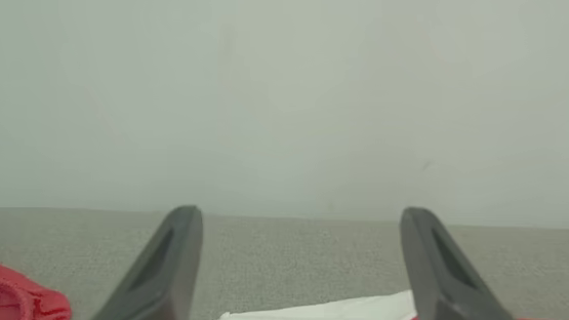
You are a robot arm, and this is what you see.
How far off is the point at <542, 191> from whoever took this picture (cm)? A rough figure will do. That's 69 cm.
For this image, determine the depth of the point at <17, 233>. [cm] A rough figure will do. 42 cm or so.
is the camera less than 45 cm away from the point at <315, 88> no
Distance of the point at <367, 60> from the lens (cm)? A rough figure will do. It's 61 cm away.
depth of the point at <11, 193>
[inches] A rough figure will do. Roughly 25 in.
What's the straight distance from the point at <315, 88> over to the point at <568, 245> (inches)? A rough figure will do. 13 in or so.
